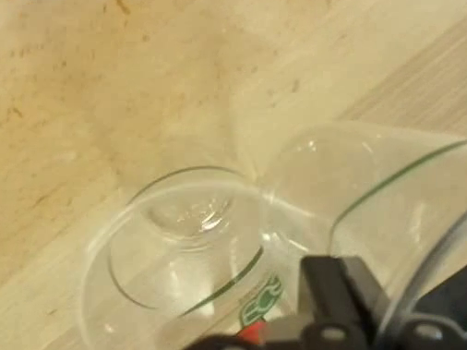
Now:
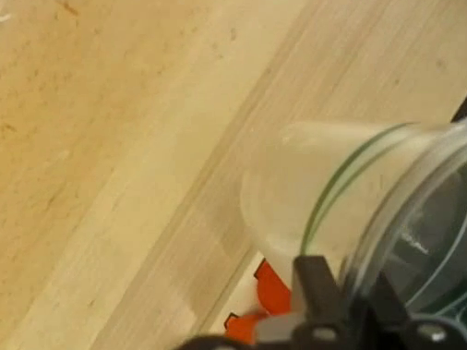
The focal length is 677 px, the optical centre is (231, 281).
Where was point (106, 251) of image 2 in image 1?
[83, 267]
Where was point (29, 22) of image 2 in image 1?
[73, 6]
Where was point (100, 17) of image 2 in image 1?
[153, 24]
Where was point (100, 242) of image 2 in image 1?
[79, 256]
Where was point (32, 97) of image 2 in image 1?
[52, 87]
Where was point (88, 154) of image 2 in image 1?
[94, 164]
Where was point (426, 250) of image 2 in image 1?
out of view
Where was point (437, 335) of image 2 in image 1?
on the gripper
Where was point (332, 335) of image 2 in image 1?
on the gripper
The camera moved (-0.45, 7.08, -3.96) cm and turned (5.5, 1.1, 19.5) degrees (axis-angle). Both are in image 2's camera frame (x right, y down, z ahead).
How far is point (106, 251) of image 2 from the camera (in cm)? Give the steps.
Same point in image 1: (83, 267)
Lens distortion: small
With the camera's turn undone = (83, 267) rotated by (-5.5, -1.1, -19.5) degrees = (83, 384)
Disparity in y = 384 − 251 = 133 px
Pixels from centre = 384 − 281 = 103 px
Depth = (focal length × move down − pixels from centre × move ahead) / disparity = (677 × 7.08 − 103 × (-3.96)) / 133 = (4793.16 − (-407.88)) / 133 = 5201.04 / 133 = 39.1 cm
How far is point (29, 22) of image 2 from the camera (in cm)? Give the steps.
Same point in image 1: (73, 6)
Lens distortion: small
With the camera's turn undone = (73, 6) rotated by (-5.5, -1.1, -19.5) degrees = (-6, 145)
Disparity in y = 145 − 22 = 123 px
Pixels from centre = 145 − 281 = -136 px
Depth = (focal length × move down − pixels from centre × move ahead) / disparity = (677 × 7.08 − (-136) × (-3.96)) / 123 = (4793.16 − 538.56) / 123 = 4254.6 / 123 = 34.6 cm
